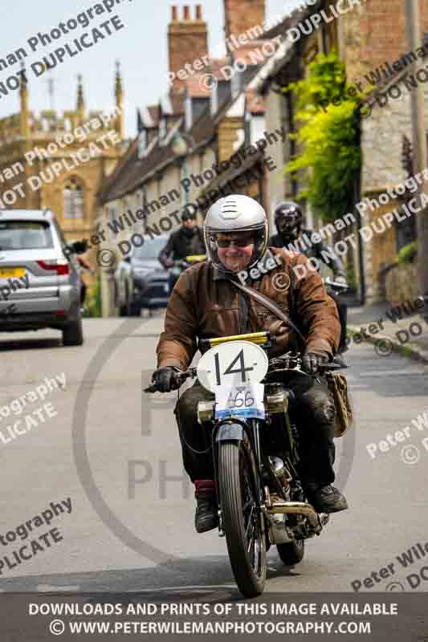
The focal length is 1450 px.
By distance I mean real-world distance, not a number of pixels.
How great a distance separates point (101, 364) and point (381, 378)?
13.6 feet

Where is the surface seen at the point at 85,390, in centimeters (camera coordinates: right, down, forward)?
(-136, 73, 1537)

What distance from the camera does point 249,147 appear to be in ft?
154

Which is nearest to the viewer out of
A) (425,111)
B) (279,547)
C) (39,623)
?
(39,623)

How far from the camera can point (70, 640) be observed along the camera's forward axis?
538 centimetres

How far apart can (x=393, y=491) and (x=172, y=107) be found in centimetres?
6519

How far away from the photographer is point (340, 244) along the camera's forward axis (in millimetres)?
33656

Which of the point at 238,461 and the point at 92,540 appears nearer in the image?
the point at 238,461

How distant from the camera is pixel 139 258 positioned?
107ft

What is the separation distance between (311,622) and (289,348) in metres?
1.45

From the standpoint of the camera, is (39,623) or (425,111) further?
(425,111)

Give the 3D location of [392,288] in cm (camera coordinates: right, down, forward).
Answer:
(346, -63, 2819)

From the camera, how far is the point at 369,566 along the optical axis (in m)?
6.64

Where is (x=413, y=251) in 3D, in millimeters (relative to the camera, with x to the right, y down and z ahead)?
(3531, -1227, 25672)

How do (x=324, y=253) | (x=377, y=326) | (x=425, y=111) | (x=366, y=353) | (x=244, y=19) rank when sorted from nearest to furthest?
(x=324, y=253), (x=366, y=353), (x=377, y=326), (x=425, y=111), (x=244, y=19)

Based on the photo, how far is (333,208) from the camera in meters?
32.9

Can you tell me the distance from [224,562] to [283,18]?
53.9 meters

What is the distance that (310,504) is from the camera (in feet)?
21.4

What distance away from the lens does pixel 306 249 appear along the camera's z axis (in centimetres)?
1358

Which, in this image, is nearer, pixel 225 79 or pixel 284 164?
pixel 284 164

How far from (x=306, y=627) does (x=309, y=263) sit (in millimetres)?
1888

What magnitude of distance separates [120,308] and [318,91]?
696cm

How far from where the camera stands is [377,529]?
758 centimetres
